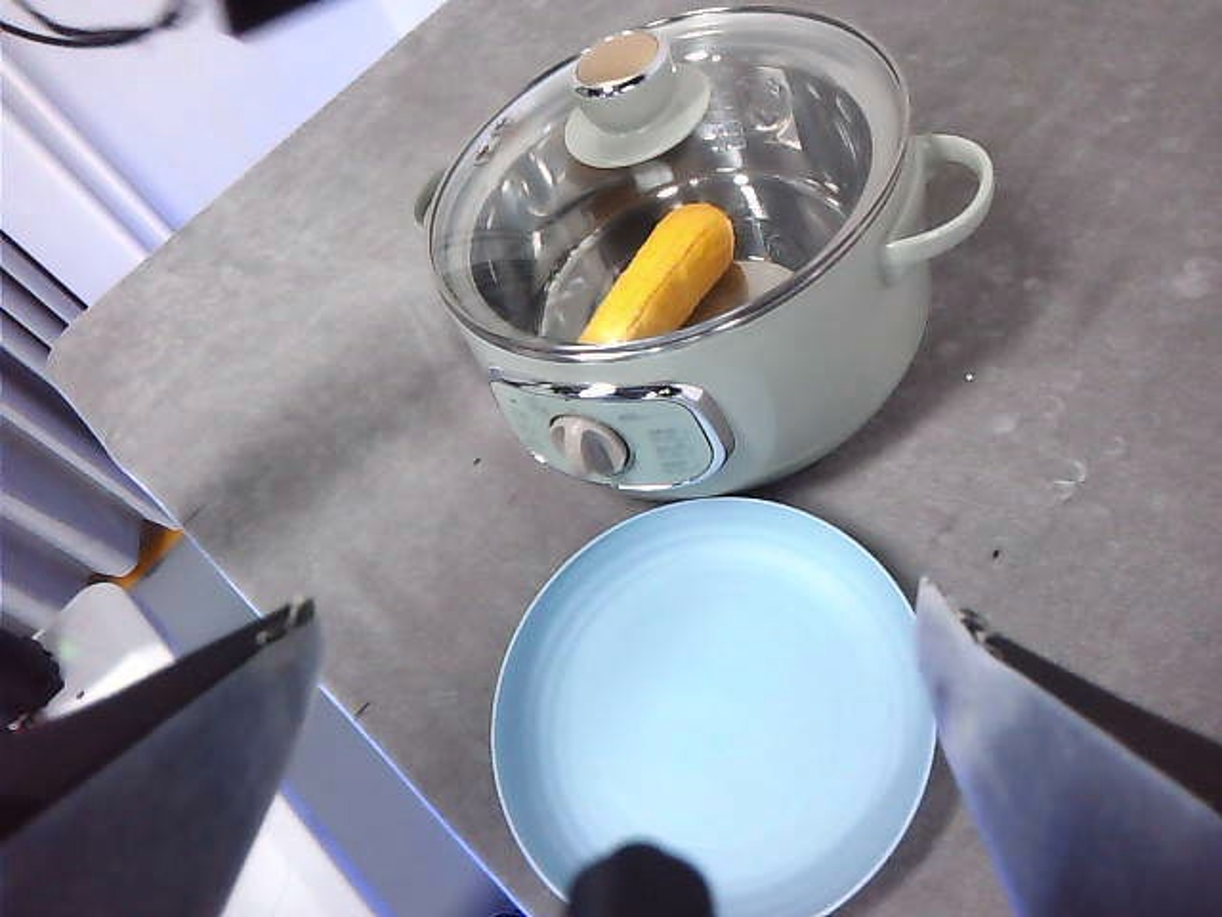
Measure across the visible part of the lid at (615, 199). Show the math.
Physical size ≈ 23.7 cm
Edges: (433, 260), (906, 102)
Size in pixels = √((906 - 433)² + (260 - 102)²) = 499 px
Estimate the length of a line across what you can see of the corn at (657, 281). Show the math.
Physical size ≈ 4.2 cm
Edges: (631, 262), (694, 309)
Size in pixels = √((694 - 631)² + (309 - 262)²) = 79 px
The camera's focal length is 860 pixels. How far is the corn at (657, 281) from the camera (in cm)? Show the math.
Distance from the camera = focal length · physical size / size in pixels = 860 · 4.2 / 79 = 45.7 cm
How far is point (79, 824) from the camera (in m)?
0.08
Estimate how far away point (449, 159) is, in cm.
73.7
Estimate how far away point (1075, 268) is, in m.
0.47
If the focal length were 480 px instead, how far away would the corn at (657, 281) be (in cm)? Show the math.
Distance from the camera = focal length · physical size / size in pixels = 480 · 4.2 / 79 = 25.5 cm
